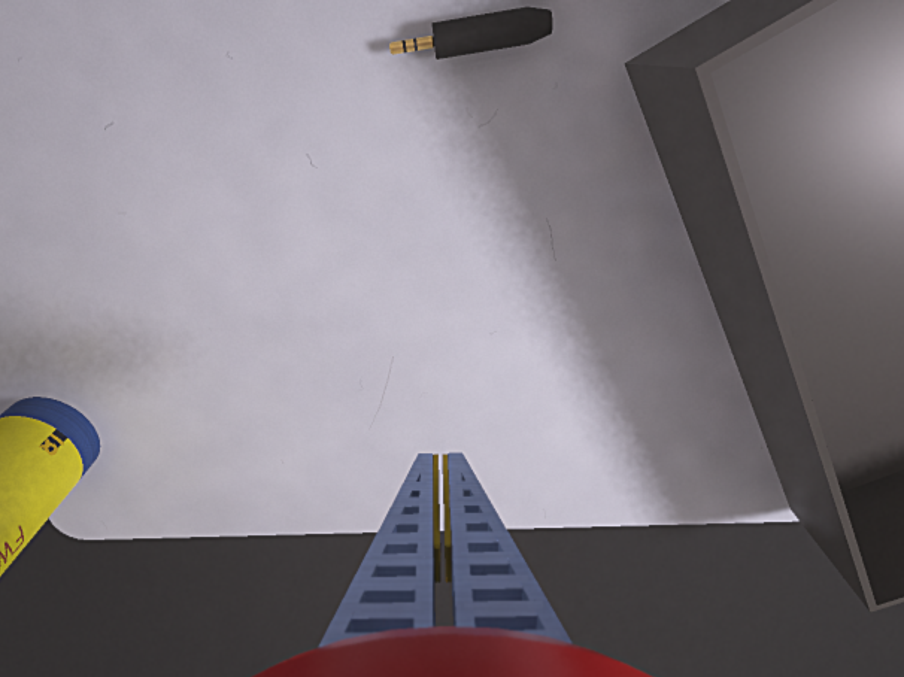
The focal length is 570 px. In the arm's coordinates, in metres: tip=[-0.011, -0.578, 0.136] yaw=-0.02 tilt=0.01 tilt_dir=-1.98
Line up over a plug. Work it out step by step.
Plug: at (482, 33)
Where the gripper would land: (438, 332)
Error right in the picture ≈ 0.016 m
Error up in the picture ≈ 0.105 m
Picture right, in the arm's axes = (cos(yaw), sin(yaw)) = (cos(-0.02), sin(-0.02)) = (1.000, -0.020)
Picture up, in the arm's axes = (-sin(yaw), cos(yaw)) = (0.020, 1.000)
Move = error right * picture right + error up * picture up = 0.016 * (1.000, -0.020) + 0.105 * (0.020, 1.000) = (0.018, 0.105) m
New position = tip + move = (-0.011, -0.578) + (0.018, 0.105) = (0.007, -0.473) m
Length of the move = sqrt(0.018^2 + 0.105^2) = 0.107 m
Already lined up (within 0.02 m)? 0.107 >= 0.02, so no
